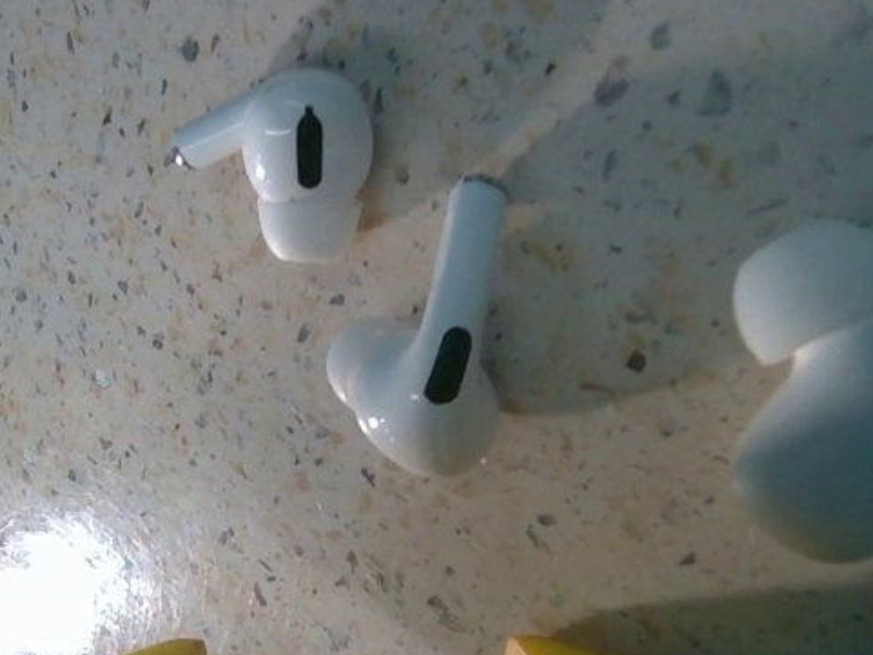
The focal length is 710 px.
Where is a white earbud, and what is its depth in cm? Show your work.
Location: (300, 127)
Endpoints: (258, 192), (355, 89)
Span in pixels = √((355 - 258)² + (192 - 89)²) = 141 px
Physical span ≈ 1.6 cm
Distance from the camera = focal length × physical span / span in pixels = 710 × 1.6 / 141 = 8.1 cm
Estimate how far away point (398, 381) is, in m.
0.08
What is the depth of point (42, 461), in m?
0.16
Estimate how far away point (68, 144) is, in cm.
12.6
